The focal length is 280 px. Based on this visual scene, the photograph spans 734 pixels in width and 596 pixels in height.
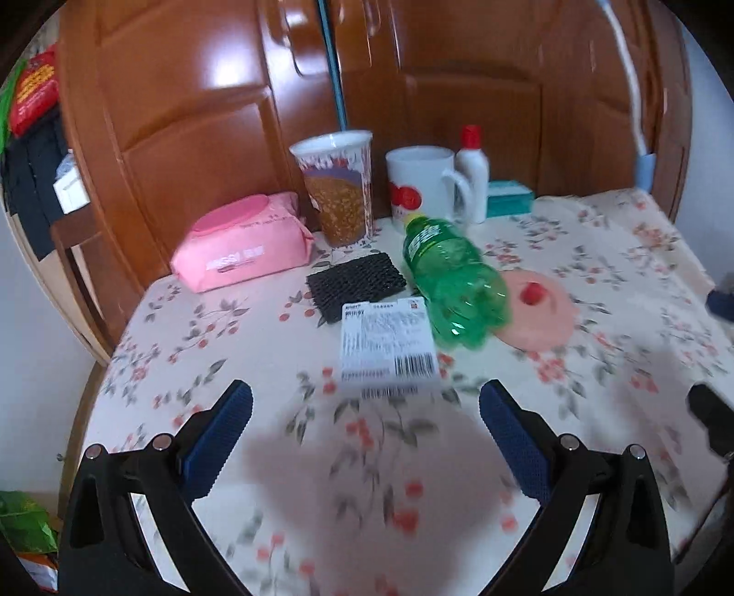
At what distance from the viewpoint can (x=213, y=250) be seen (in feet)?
0.911

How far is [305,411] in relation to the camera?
18.8cm

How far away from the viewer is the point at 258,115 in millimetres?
267

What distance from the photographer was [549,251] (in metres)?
0.281

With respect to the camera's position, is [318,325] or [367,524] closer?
[367,524]

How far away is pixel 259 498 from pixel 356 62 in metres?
0.426

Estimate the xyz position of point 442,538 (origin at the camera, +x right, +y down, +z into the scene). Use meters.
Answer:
(0.045, 0.130, 0.112)

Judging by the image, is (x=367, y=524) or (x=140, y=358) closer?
(x=367, y=524)

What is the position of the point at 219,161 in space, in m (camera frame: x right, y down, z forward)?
(-0.184, -0.184, 0.294)

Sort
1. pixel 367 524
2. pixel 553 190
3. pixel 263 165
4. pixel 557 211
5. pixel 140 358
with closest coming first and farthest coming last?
1. pixel 367 524
2. pixel 140 358
3. pixel 263 165
4. pixel 557 211
5. pixel 553 190

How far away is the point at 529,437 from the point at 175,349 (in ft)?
1.020

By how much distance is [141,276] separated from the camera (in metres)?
0.373

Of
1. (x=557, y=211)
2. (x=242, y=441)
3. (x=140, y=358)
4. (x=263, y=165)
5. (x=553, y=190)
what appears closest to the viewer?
(x=242, y=441)

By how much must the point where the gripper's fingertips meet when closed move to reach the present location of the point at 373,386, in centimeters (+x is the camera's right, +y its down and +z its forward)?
(0.7, 1.9, 4.8)

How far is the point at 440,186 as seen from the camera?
0.287m

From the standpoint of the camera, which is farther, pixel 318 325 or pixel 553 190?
pixel 553 190

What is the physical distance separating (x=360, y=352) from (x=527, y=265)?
0.210m

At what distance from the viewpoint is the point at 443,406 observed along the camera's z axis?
6.94 inches

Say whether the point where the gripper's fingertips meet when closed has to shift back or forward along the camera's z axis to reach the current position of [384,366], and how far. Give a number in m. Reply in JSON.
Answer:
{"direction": "forward", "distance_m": 0.053}

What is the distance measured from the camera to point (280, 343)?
0.787 feet

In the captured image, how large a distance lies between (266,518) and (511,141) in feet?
1.697

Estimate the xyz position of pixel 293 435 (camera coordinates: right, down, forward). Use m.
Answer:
(-0.047, 0.090, 0.175)

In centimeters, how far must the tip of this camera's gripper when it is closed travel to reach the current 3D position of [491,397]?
6.0

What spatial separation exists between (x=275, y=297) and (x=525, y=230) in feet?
1.048

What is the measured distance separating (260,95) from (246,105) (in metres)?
0.021

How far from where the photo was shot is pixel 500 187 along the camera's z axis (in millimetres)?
353

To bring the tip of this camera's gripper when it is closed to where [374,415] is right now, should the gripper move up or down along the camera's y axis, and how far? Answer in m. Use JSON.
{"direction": "down", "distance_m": 0.040}
